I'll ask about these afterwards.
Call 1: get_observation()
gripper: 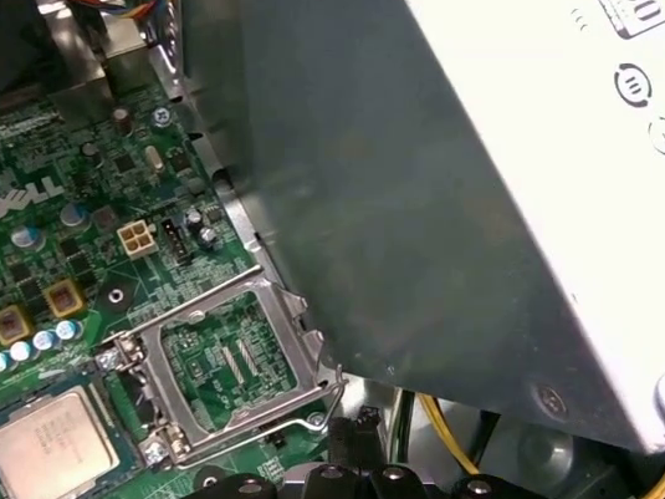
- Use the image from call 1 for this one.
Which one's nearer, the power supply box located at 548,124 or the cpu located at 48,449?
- The power supply box.
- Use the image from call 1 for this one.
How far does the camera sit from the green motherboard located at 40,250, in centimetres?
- Approx. 17.2 cm.
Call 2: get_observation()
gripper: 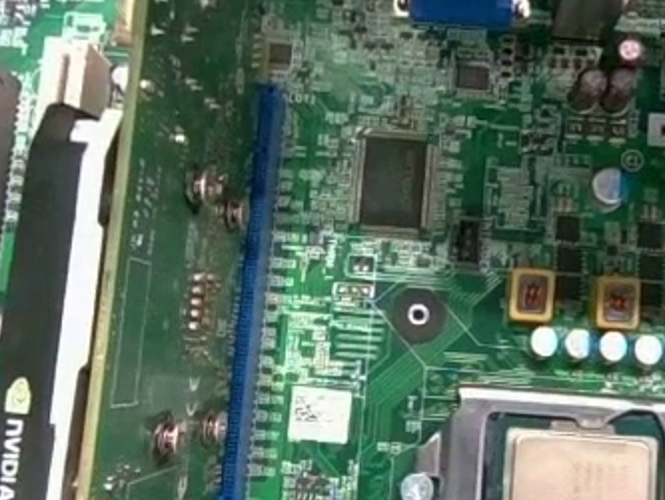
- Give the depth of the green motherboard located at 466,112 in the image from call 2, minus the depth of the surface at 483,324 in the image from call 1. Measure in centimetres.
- 10.1 cm.
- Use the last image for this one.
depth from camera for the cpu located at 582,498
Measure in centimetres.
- Approx. 15.9 cm.
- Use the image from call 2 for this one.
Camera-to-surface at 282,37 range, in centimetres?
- Approx. 18.9 cm.
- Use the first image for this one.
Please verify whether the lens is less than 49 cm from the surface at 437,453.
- Yep.
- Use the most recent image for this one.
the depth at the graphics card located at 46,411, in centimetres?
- Approx. 10.9 cm.
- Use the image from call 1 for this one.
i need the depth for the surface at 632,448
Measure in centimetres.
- Approx. 6.2 cm.
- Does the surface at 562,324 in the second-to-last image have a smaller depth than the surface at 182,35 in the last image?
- Yep.
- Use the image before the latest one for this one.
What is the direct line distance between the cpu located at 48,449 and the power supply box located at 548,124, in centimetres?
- Approx. 17.4 cm.
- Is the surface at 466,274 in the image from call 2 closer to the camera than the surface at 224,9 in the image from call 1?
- Nope.
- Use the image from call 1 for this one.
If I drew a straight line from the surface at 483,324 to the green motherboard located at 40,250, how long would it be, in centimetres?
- Approx. 15.9 cm.
